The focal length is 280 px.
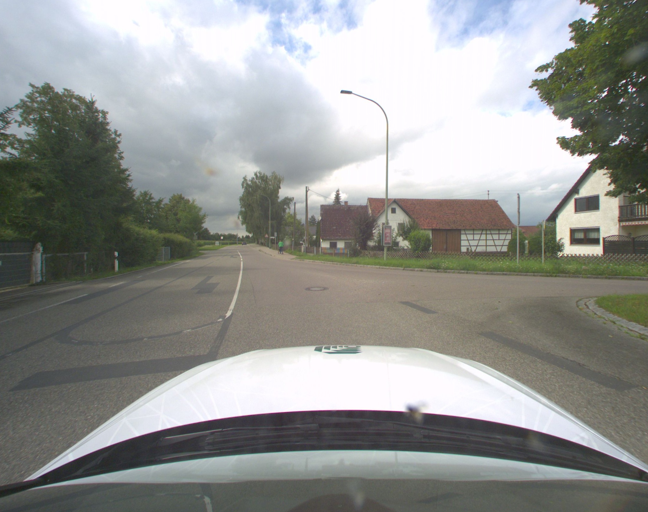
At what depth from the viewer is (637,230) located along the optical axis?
2097cm

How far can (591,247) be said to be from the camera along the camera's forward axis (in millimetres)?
23107

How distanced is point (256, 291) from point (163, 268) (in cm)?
1199

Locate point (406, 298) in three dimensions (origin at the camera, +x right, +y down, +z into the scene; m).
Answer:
(2.17, 1.08, 7.38)

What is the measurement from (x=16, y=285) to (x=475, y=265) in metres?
19.1

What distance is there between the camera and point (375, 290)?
8550 mm

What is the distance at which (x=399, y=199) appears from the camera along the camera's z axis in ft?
142

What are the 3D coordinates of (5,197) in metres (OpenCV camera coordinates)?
(-10.28, -1.89, 9.43)

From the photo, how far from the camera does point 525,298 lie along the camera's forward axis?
700 centimetres

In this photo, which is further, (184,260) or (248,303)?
(184,260)

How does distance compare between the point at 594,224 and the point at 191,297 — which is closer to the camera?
the point at 191,297

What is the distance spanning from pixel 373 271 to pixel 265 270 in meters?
5.78

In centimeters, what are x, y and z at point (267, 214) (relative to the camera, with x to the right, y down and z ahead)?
(-1406, -1038, 7065)

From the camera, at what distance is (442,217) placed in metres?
40.5

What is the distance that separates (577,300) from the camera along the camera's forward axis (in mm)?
6666

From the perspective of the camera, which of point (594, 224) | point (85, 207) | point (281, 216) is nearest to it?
point (85, 207)

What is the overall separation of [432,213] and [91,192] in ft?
127

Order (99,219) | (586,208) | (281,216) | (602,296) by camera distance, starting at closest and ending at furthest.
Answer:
(602,296) < (99,219) < (586,208) < (281,216)

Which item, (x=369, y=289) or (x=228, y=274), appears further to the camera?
(x=228, y=274)

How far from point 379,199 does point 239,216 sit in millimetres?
41600

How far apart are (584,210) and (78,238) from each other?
1405 inches

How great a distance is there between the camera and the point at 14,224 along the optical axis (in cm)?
1175

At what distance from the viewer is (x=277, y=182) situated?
72478mm
